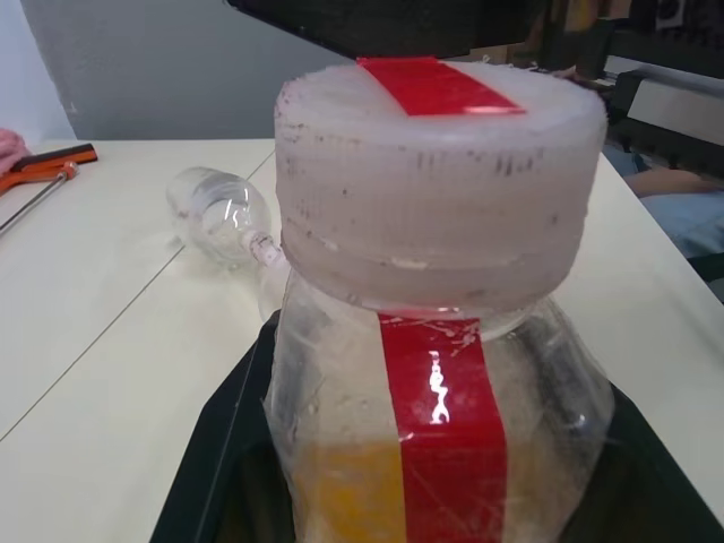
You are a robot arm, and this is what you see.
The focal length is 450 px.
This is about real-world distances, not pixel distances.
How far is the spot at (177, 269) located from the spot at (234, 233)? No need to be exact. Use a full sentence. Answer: The distance from the spot at (177, 269) to the spot at (234, 233) is 8 cm.
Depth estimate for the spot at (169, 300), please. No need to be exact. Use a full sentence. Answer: Along the camera's viewing axis, the spot at (169, 300) is 32 cm out.
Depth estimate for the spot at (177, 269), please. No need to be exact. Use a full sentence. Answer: Measured from the camera, the spot at (177, 269) is 36 cm away.
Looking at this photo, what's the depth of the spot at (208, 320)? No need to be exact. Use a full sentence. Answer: The spot at (208, 320) appears at a camera distance of 30 cm.
